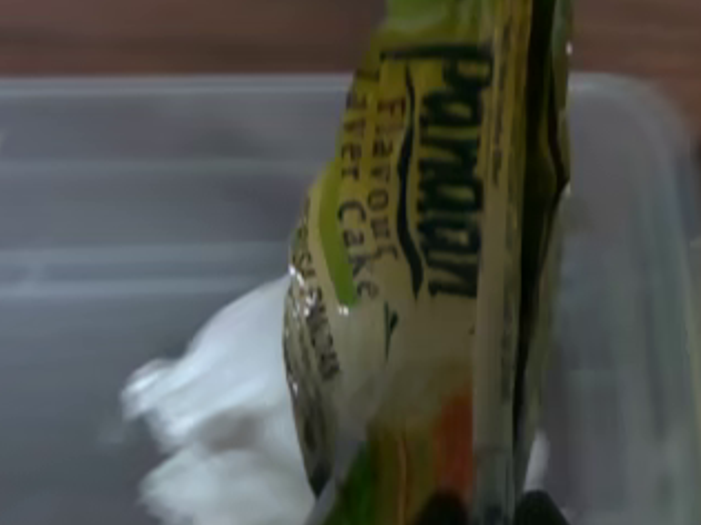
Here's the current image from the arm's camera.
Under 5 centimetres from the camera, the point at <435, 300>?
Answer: nope
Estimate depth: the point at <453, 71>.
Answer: around 11.6 centimetres
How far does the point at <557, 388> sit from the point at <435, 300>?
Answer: around 12.8 centimetres
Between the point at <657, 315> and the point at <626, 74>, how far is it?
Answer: around 10.0 centimetres
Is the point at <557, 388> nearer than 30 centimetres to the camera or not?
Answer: yep
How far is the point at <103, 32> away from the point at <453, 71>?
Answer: around 23.6 centimetres
